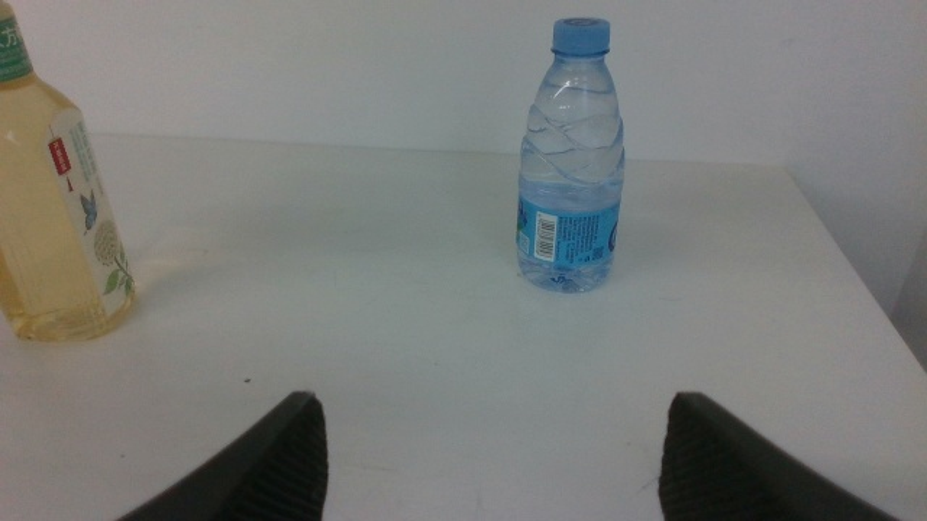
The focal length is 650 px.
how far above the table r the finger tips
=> 5.8 inches.
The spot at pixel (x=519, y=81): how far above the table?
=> 2.8 inches.
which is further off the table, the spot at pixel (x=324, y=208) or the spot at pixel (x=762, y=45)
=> The spot at pixel (x=762, y=45).
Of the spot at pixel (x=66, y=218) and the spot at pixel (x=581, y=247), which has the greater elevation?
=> The spot at pixel (x=66, y=218).
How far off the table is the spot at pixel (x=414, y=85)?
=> 2.6 inches.
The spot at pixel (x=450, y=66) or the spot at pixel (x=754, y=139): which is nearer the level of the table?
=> The spot at pixel (x=754, y=139).
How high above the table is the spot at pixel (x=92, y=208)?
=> 3.0 inches.
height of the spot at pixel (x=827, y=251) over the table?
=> 0.0 inches.
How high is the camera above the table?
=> 9.2 inches.
